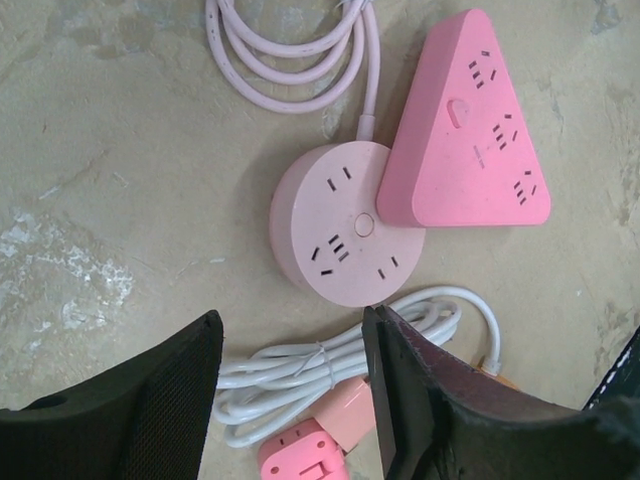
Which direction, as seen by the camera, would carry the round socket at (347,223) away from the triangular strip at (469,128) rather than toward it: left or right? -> Left.
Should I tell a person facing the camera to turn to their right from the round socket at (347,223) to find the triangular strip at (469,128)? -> No.
